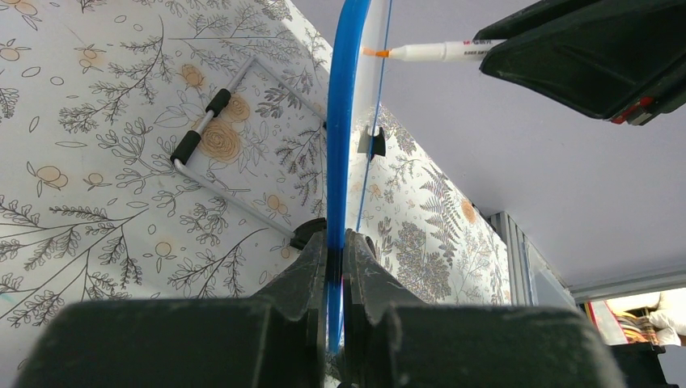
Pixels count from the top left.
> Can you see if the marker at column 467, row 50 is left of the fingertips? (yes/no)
No.
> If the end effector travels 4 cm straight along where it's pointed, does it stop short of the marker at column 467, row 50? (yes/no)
Yes.
